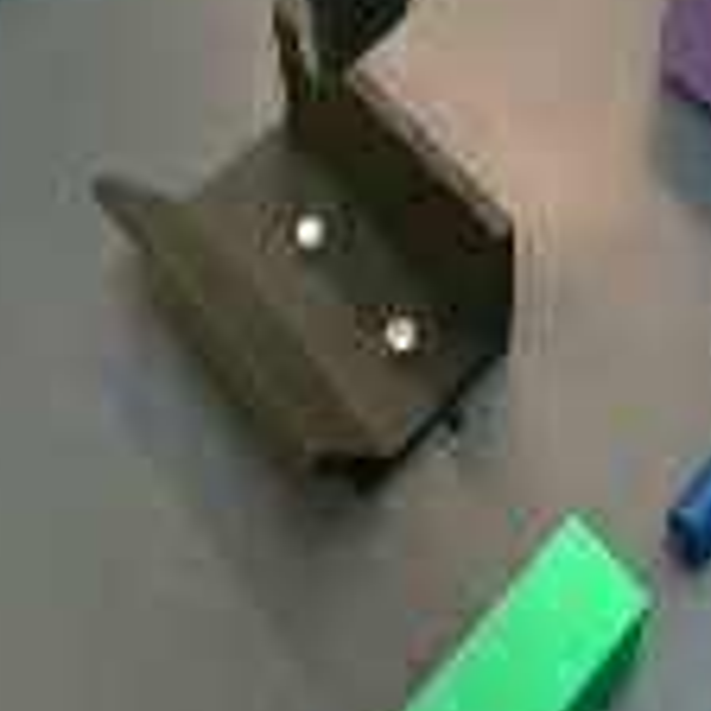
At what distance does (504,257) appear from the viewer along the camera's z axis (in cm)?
31.6

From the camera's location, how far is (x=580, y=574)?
0.28 meters

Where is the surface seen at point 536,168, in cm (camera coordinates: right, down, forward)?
(7.2, -5.5, 38.7)

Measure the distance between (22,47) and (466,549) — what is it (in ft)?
0.87

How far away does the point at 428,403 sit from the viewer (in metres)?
0.34

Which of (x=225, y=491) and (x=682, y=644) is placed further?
(x=225, y=491)

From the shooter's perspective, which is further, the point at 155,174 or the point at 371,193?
the point at 155,174

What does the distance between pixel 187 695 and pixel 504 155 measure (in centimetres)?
19.5

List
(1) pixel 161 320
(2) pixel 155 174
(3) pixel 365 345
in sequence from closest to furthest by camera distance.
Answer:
(3) pixel 365 345
(1) pixel 161 320
(2) pixel 155 174

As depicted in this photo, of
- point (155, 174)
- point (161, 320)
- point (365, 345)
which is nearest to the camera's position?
point (365, 345)

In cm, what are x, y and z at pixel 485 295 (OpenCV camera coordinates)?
(4.4, -1.5, 33.3)

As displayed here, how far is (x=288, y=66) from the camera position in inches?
14.96

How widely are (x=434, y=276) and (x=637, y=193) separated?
8.8 centimetres

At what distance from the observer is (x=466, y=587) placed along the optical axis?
0.31m

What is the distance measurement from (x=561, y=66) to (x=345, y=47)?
27.2 centimetres

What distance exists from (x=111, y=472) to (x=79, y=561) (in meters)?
0.03

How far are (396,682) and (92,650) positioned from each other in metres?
0.10

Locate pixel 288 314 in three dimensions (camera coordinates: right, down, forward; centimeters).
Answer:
(-2.3, -1.1, 35.9)

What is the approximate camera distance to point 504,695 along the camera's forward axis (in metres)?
0.26

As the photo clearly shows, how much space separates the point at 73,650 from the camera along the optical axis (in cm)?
31.7

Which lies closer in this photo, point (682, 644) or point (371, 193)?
point (682, 644)

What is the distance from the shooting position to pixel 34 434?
35.6 cm

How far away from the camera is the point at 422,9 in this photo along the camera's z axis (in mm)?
436
